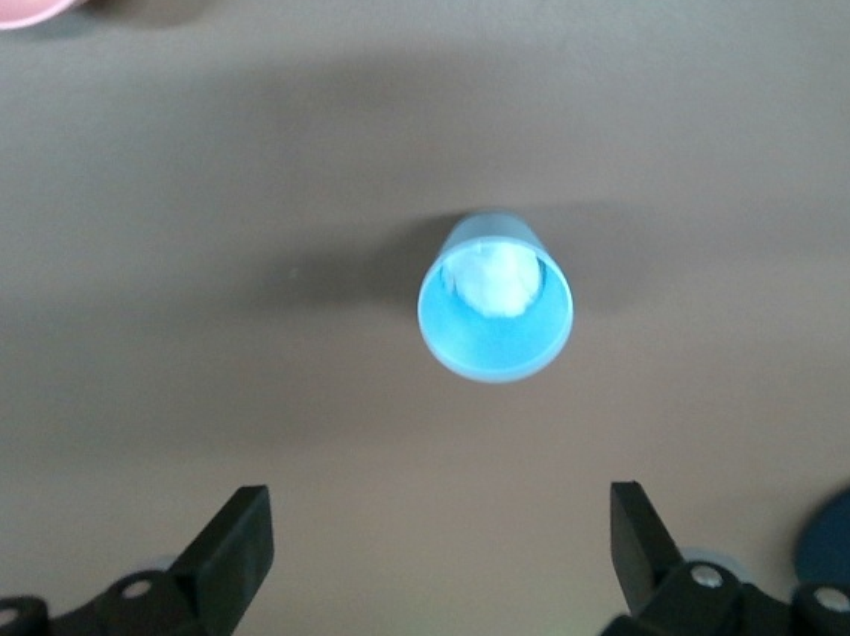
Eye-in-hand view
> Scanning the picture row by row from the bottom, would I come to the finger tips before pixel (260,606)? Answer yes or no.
no
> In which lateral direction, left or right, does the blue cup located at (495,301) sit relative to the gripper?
right
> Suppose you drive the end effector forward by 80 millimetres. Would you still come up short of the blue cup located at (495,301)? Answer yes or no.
yes
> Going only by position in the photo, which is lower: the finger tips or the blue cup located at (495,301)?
the finger tips
